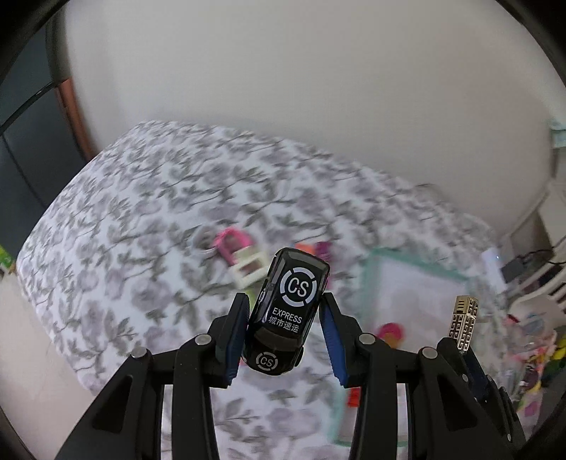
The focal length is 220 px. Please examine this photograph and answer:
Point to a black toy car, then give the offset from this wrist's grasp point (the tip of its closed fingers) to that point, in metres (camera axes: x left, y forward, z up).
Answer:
(288, 311), offset (-0.003, -0.032, 0.002)

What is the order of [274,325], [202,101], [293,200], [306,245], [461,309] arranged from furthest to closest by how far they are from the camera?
[202,101], [293,200], [306,245], [461,309], [274,325]

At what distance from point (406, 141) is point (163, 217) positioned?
0.56 m

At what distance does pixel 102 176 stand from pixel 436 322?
0.85m

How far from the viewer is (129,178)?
428 mm

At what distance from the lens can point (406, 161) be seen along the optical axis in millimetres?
460

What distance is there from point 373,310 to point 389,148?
1.301 feet

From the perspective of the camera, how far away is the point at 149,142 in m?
0.52

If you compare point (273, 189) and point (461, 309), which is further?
point (273, 189)

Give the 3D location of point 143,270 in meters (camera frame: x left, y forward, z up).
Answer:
(0.229, 0.306, -0.044)

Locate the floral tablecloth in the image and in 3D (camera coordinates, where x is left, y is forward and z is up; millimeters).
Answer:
(142, 212), at (282, 370, 61)

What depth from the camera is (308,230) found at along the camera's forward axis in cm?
37.0

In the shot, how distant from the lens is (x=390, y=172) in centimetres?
49.4

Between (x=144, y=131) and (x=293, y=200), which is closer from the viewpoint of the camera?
(x=293, y=200)

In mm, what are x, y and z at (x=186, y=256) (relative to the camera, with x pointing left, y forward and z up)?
(154, 327, -21)

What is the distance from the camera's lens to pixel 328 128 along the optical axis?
48.4cm

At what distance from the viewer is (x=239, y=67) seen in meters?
0.42

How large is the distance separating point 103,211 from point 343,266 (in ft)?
1.70

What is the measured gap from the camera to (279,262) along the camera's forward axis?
106 mm
